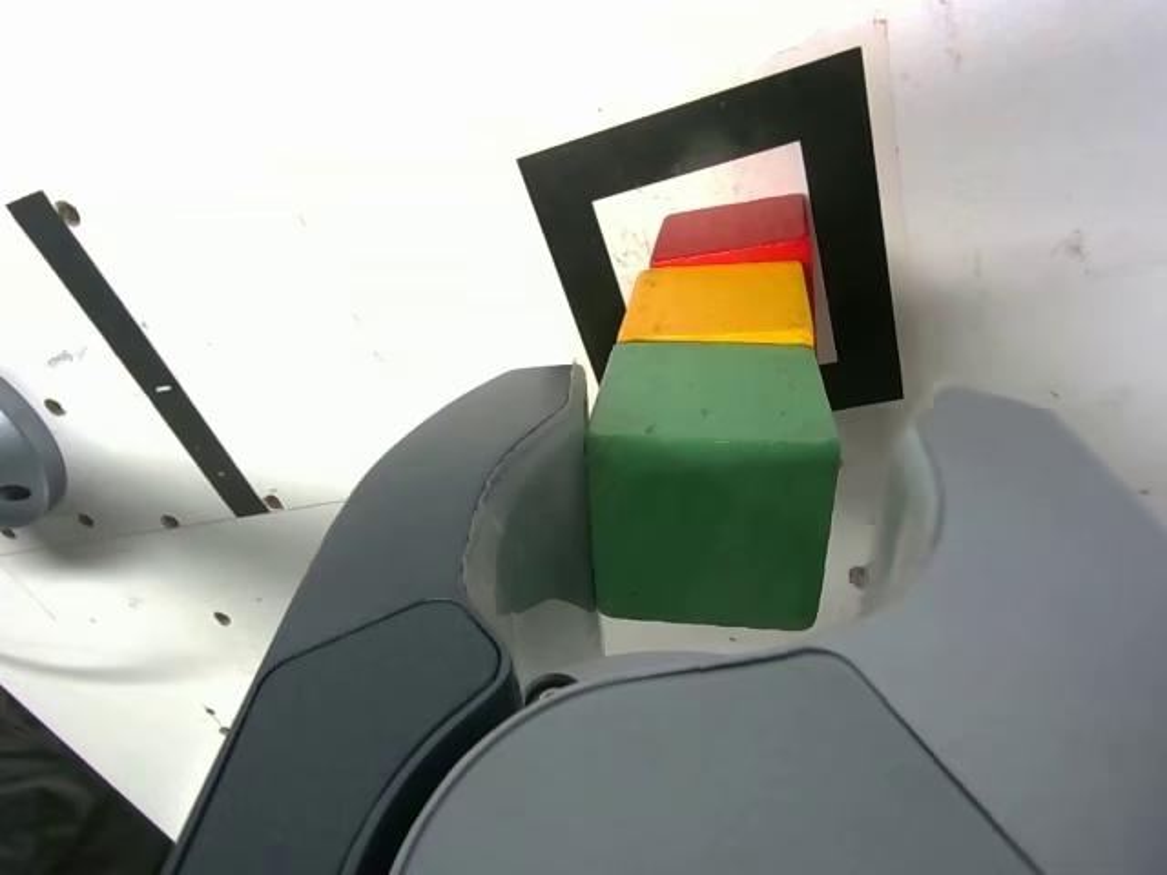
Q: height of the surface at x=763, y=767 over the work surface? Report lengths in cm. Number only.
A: 18.1
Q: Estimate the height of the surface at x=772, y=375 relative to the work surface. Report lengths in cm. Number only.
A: 9.6
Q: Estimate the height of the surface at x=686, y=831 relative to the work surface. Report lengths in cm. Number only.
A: 18.7
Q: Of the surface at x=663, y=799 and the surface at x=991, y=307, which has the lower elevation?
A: surface at x=991, y=307
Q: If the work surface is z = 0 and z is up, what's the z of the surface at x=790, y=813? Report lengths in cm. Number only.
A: 18.4
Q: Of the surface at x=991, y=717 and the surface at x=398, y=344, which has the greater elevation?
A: surface at x=991, y=717
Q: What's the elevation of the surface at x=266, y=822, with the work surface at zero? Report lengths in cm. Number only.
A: 18.9
